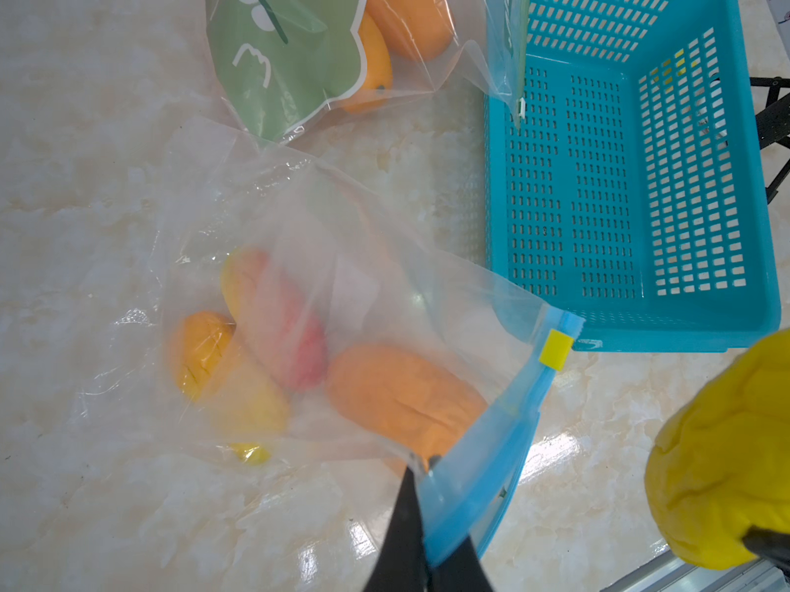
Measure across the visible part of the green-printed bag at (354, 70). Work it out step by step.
Real size: about 22.2 cm
Edge pixels: (215, 70), (522, 70)
Size in pixels = 522 - 215 = 307 px
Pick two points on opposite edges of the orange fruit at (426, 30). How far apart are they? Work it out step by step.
Real size: about 5.8 cm
Edge pixels: (380, 30), (454, 30)
Size in pixels = 454 - 380 = 74 px
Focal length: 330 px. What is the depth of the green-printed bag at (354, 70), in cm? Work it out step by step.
Depth = focal length * real size / size in pixels = 330 * 22.2 / 307 = 23.9 cm
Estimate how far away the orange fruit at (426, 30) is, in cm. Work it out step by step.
Depth = focal length * real size / size in pixels = 330 * 5.8 / 74 = 25.9 cm
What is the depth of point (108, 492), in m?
0.255
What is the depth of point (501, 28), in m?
0.244
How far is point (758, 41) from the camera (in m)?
0.487
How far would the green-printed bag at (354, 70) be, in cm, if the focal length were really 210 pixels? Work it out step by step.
Depth = focal length * real size / size in pixels = 210 * 22.2 / 307 = 15.2 cm
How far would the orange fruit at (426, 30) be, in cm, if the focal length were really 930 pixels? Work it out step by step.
Depth = focal length * real size / size in pixels = 930 * 5.8 / 74 = 72.9 cm
